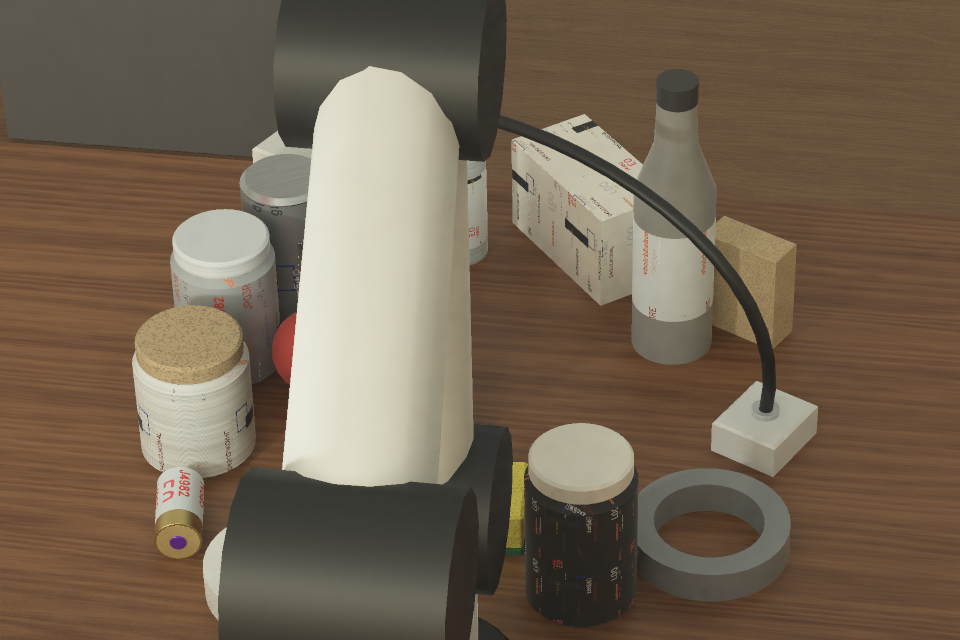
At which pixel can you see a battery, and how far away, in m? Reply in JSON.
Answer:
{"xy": [179, 513], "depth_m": 2.119}

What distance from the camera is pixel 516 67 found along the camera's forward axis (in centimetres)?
429.1

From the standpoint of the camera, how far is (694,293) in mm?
2257

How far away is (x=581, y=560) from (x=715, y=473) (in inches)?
6.73

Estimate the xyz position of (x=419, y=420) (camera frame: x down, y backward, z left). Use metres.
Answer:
(0.051, -1.561, 0.031)

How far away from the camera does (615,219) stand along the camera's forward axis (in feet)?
7.578

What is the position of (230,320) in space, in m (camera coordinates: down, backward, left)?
(0.000, -2.178, 0.176)

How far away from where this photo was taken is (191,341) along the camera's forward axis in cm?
216.0

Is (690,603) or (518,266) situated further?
(518,266)

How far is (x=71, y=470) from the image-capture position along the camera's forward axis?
86.95 inches

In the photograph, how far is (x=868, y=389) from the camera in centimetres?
226.5

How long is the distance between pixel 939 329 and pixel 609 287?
0.250 metres

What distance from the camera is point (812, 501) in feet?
7.107

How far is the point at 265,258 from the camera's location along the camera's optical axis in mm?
2229

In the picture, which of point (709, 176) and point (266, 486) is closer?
point (266, 486)

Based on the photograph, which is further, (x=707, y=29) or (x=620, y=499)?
(x=707, y=29)

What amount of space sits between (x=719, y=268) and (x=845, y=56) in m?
2.238

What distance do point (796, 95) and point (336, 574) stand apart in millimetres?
2809
